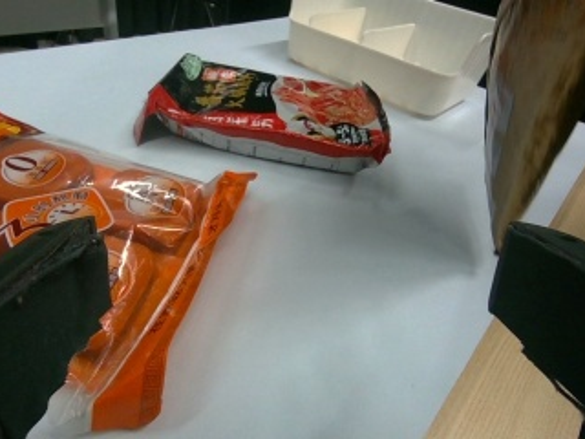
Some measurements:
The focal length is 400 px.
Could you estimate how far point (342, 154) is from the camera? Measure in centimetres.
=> 30.2 cm
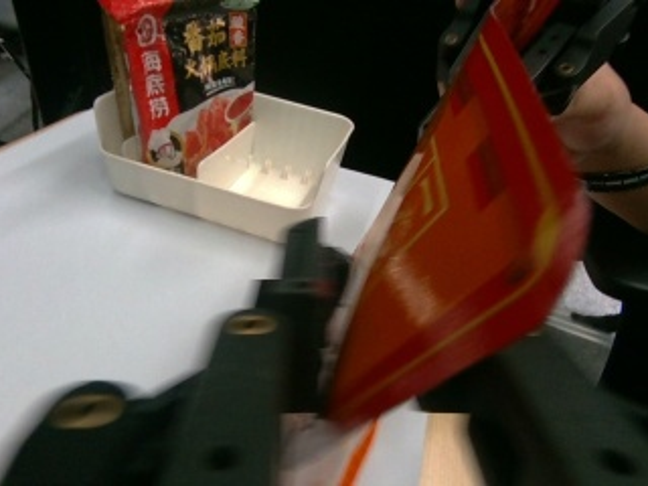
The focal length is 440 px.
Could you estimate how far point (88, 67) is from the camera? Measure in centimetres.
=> 130.8 cm
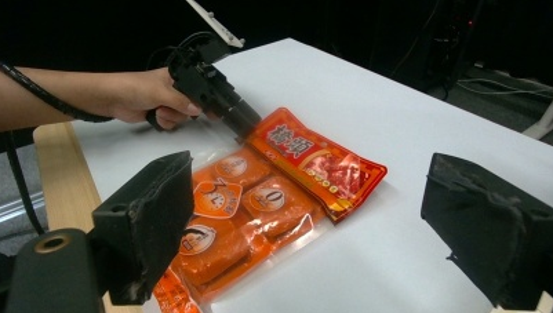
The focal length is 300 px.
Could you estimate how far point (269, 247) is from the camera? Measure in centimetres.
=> 28.1 cm
